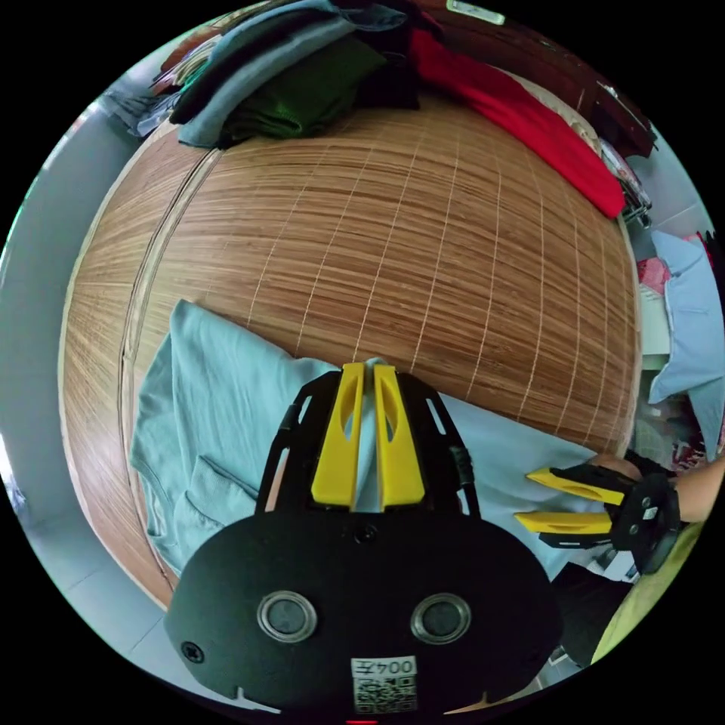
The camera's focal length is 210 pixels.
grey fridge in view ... no
